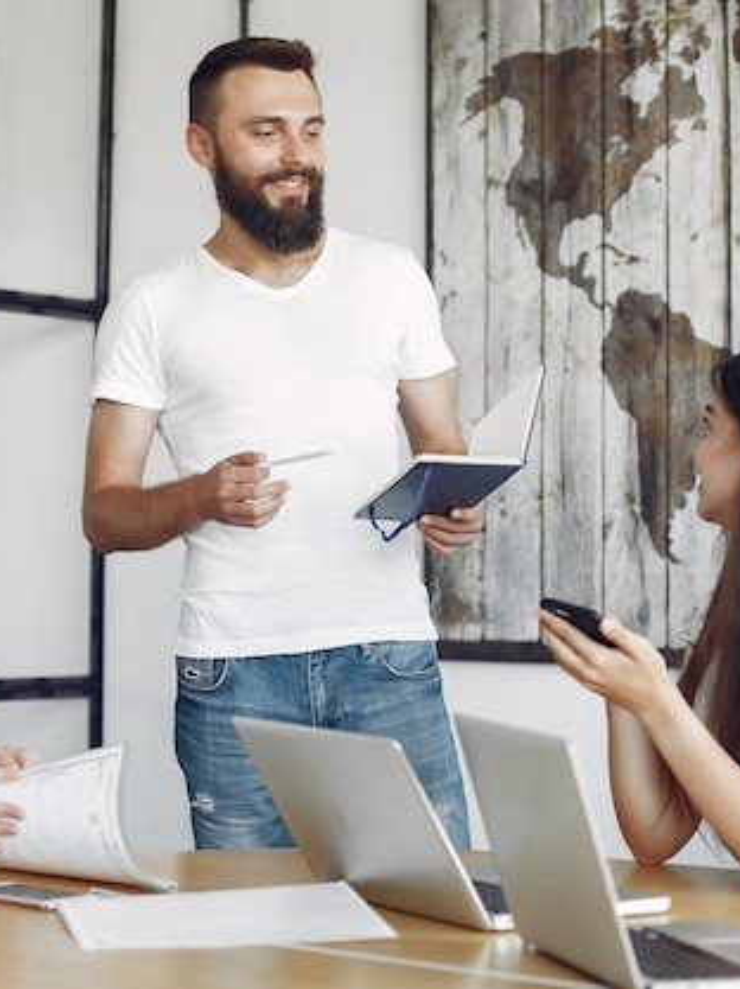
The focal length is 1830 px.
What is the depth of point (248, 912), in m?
1.588
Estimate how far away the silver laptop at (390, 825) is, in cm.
159.1
